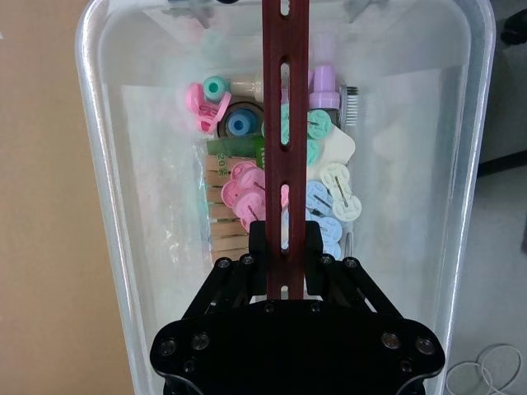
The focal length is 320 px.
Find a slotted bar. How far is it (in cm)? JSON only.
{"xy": [286, 33], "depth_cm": 14.2}
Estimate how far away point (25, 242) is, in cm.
40.2
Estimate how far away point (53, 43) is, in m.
0.336
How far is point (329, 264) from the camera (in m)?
0.151
